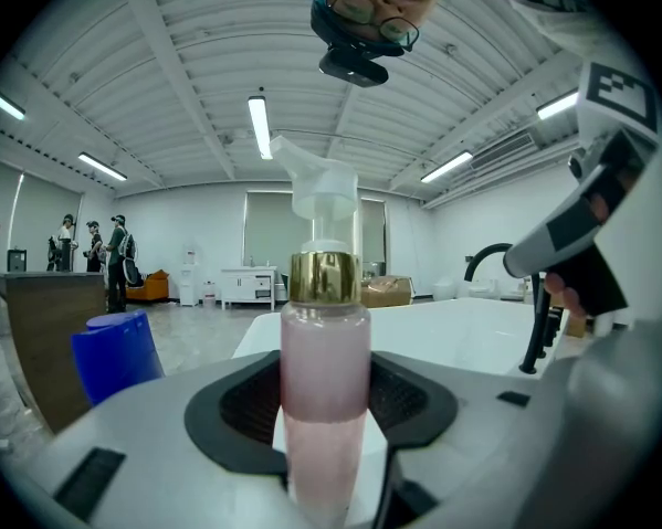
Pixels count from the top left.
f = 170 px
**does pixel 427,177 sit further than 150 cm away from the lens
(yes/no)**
Yes.

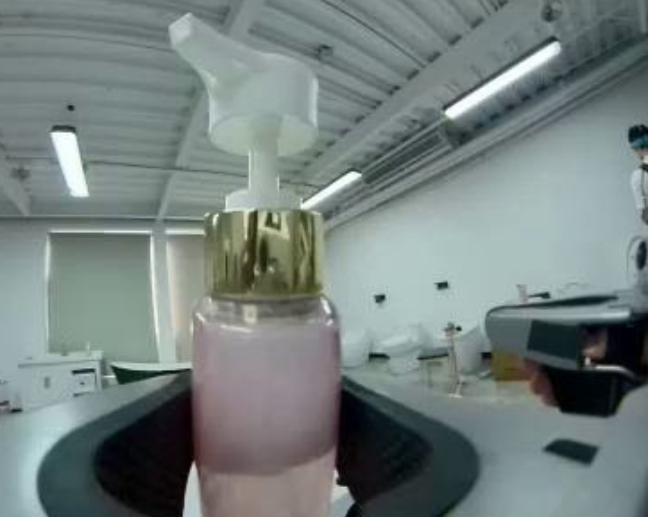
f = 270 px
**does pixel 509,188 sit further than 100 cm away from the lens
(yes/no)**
Yes.

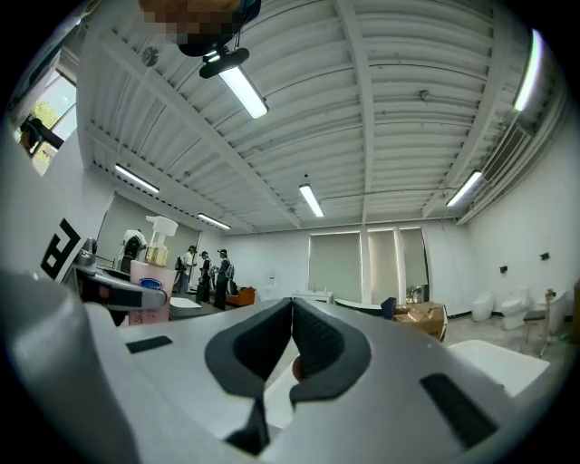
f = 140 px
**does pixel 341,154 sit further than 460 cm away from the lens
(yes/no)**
No.

